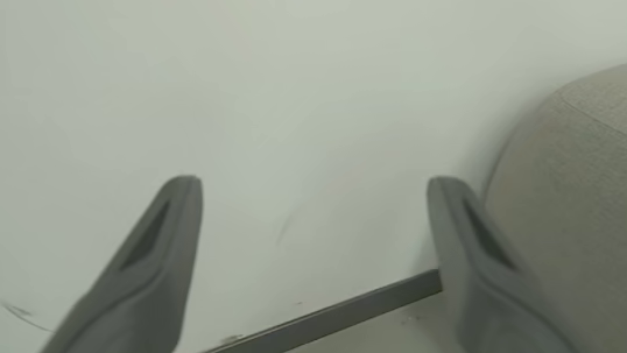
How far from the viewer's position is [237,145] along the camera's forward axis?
1.760ft

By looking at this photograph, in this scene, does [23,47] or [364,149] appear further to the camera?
[364,149]

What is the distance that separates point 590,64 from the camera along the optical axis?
0.687 meters

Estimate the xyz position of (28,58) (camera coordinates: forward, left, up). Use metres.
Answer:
(0.418, 0.210, 0.087)

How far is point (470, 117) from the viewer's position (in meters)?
0.652

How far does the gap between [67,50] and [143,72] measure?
6.0 centimetres

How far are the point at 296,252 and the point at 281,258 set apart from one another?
0.061 feet

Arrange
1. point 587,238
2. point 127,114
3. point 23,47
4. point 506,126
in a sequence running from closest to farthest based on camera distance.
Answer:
point 23,47
point 127,114
point 587,238
point 506,126

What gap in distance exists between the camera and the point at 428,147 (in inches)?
25.51

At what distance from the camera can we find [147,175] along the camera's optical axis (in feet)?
1.681

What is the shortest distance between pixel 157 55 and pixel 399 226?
36.7 centimetres

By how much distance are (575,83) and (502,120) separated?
9.6 cm

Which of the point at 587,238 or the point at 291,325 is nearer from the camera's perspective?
the point at 587,238

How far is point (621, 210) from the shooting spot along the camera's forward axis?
0.520m

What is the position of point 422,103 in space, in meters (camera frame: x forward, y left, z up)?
(0.609, -0.117, 0.079)

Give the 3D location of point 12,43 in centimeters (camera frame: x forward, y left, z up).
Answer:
(40.7, 21.7, 9.6)

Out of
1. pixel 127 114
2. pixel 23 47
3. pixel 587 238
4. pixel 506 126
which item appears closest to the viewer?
pixel 23 47

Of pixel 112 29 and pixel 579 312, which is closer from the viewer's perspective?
pixel 112 29

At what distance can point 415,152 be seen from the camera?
0.644 meters

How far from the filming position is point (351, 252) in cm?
68.7

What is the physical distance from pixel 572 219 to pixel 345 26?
11.62 inches

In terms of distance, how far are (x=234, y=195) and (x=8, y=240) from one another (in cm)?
19.7

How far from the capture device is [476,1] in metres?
0.565
